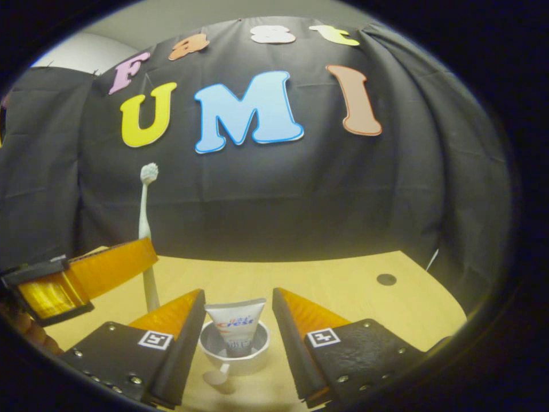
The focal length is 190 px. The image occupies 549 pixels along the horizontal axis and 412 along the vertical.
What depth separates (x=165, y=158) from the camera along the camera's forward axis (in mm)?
547

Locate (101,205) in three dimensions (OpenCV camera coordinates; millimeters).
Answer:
(-734, -12, 531)

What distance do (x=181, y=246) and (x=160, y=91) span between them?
74.0 centimetres

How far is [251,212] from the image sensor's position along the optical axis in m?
0.556

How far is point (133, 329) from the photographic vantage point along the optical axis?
0.051 metres

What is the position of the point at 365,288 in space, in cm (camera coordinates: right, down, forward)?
(21.3, 20.0, 33.6)

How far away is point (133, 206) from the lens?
1.847 ft

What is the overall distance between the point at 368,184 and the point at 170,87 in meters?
0.847

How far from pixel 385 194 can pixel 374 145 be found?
0.583ft

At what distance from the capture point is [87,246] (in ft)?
1.628

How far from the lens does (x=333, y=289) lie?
1.151 ft

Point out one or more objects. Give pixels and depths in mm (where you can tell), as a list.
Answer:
- toothpaste (237, 328): 111 mm
- desktop (358, 297): 307 mm
- toothbrush (144, 230)

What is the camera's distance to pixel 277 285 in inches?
14.77

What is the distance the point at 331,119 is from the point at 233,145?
322mm

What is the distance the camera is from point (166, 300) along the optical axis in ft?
0.919
